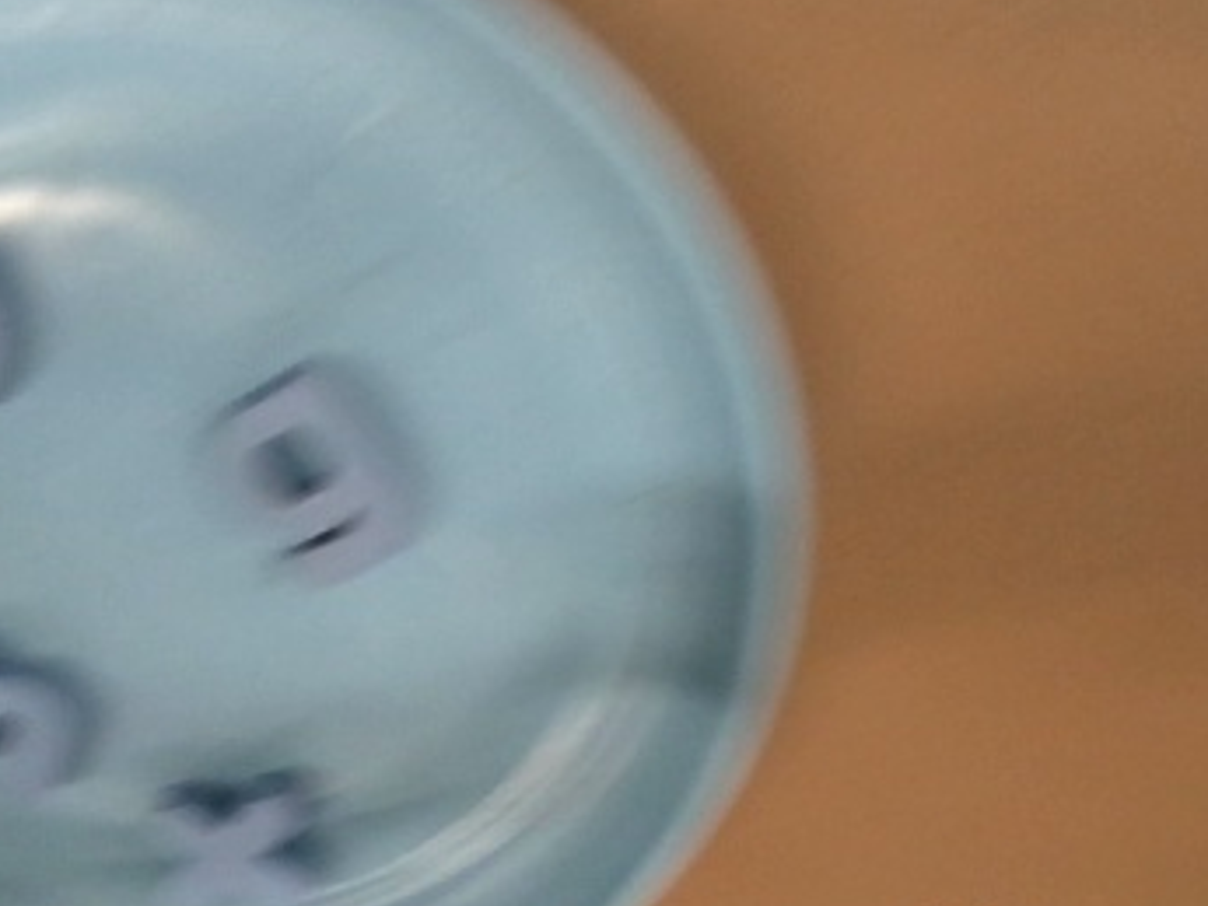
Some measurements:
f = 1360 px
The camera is 22 centimetres above the tabletop.
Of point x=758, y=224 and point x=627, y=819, point x=758, y=224 is lower.
